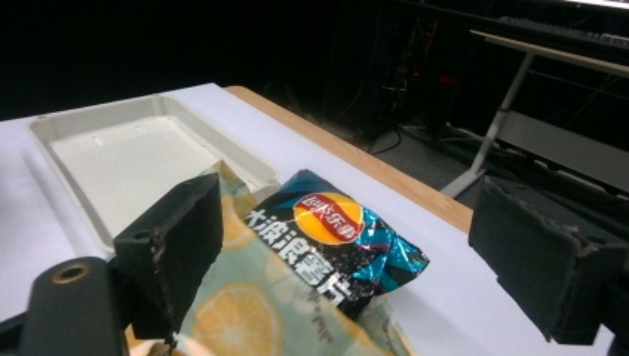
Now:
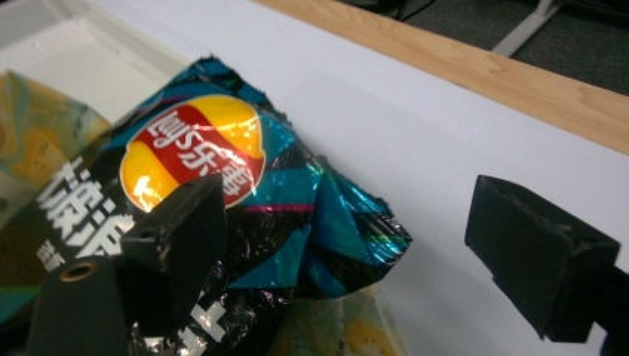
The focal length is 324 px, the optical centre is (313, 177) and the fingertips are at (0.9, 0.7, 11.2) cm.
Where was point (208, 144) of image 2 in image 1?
[337, 214]
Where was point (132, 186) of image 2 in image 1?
[305, 226]
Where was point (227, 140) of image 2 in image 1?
[346, 213]
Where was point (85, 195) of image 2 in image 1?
[278, 226]
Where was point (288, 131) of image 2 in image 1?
[374, 214]
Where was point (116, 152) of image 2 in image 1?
[287, 210]
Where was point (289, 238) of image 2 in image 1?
[376, 258]
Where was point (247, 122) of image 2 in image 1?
[354, 207]
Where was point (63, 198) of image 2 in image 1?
[265, 226]
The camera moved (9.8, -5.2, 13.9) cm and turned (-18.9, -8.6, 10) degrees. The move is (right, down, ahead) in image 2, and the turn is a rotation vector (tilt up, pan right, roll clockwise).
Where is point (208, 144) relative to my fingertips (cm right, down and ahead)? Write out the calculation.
Same point in image 1: (337, 214)
Lens distortion: small
Corrected for the turn = (337, 214) rotated by (18.9, 8.6, -10) degrees = (385, 96)
Disparity in x = 385 - 208 = 177 px
Pixels from centre = 385 - 313 = 72 px
Depth = (focal length * move right - pixels from centre * move ahead) / disparity = (324 * 9.8 - 72 * 13.9) / 177 = (3175.2 - 1000.8) / 177 = 2174.4 / 177 = 12.3 cm
Right of the camera = (x - centre x) * depth / focal length = (208 - 313) * 12.3 / 324 = -4.0 cm
Down from the camera = (y - centre y) * depth / focal length = (144 - 177) * 12.3 / 324 = -1.3 cm
Offset = (right, down, depth) - fingertips = (-4.0, -1.3, 12.3) - (0.9, 0.7, 11.2) = (-4.9, -2.0, 1.1) cm
Between the fingers? no
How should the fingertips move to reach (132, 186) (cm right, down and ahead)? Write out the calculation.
Same point in image 1: (305, 226)
Lens distortion: small
Corrected for the turn = (305, 226) rotated by (18.9, 8.6, -10) degrees = (353, 115)
Disparity in x = 353 - 132 = 221 px
Pixels from centre = 353 - 313 = 40 px
Depth = (focal length * move right - pixels from centre * move ahead) / disparity = (324 * 9.8 - 40 * 13.9) / 221 = (3175.2 - 556) / 221 = 2619.2 / 221 = 11.9 cm
Right of the camera = (x - centre x) * depth / focal length = (132 - 313) * 11.9 / 324 = -6.6 cm
Down from the camera = (y - centre y) * depth / focal length = (186 - 177) * 11.9 / 324 = 0.3 cm
Offset = (right, down, depth) - fingertips = (-6.6, 0.3, 11.9) - (0.9, 0.7, 11.2) = (-7.5, -0.4, 0.7) cm
Between the fingers? no
